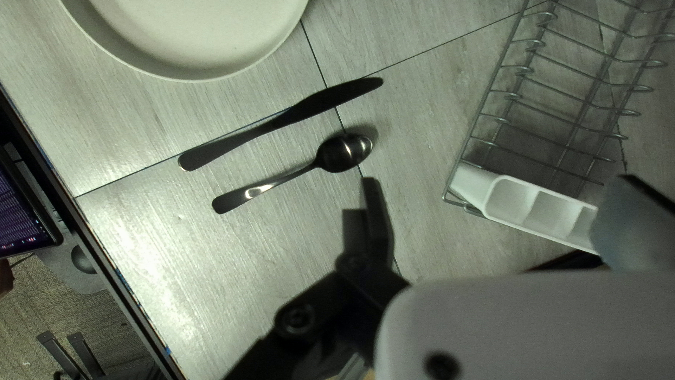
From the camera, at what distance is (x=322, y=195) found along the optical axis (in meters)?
0.442

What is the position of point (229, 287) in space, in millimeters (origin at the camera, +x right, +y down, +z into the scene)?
(-127, 122, 462)

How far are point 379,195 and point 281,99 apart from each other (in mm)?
303

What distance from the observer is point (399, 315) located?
0.078 metres

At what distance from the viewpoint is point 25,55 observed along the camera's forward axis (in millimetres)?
374

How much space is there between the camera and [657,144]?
466 mm

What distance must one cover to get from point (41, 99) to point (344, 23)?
31.9cm

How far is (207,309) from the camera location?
467mm

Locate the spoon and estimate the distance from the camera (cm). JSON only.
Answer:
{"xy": [343, 154], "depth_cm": 41.3}

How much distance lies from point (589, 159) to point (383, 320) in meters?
0.486

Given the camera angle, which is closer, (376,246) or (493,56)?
(376,246)

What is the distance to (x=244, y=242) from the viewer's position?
449mm

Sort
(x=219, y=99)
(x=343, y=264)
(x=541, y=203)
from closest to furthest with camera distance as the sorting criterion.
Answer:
(x=343, y=264) < (x=541, y=203) < (x=219, y=99)

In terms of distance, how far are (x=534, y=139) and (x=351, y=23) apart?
0.251 meters

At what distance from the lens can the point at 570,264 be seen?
19.20 inches

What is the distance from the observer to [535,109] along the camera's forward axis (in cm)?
43.7

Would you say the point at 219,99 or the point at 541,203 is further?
the point at 219,99

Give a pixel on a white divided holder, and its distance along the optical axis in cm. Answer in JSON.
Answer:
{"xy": [538, 206], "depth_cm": 36.7}

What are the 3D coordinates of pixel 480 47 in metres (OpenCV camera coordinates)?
(0.160, -0.154, 0.415)
